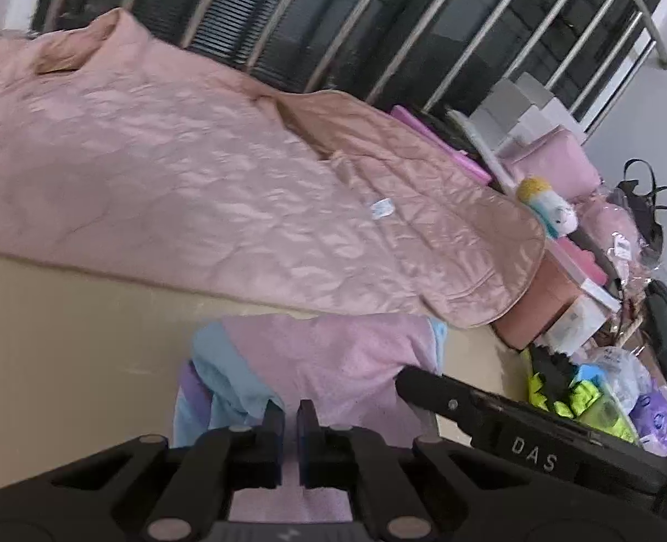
Q: In this photo, does the large pink quilted jacket @ x=160, y=183 lie less than 35 inches from the point the shot was taken from?
A: Yes.
Q: In this photo, does point x=394, y=193 lie less than 16 inches from the point the shot was taken from?
A: No.
Q: In this photo, does point x=205, y=20 lie less than 20 inches from the point the shot was taken from?
A: No.
